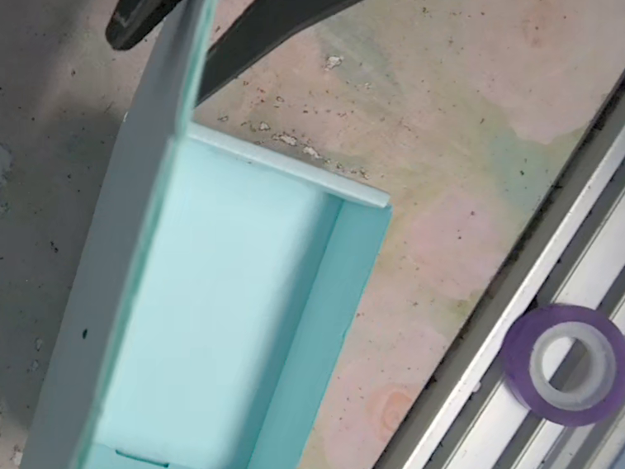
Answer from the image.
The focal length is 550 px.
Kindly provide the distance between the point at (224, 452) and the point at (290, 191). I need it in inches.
Roughly 4.7 in

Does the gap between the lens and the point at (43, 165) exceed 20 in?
No

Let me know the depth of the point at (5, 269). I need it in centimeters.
Roughly 22.8 cm

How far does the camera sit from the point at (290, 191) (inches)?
Roughly 10.5 in

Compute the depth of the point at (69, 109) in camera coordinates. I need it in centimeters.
Roughly 23.1 cm

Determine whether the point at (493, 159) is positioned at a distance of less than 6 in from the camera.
No

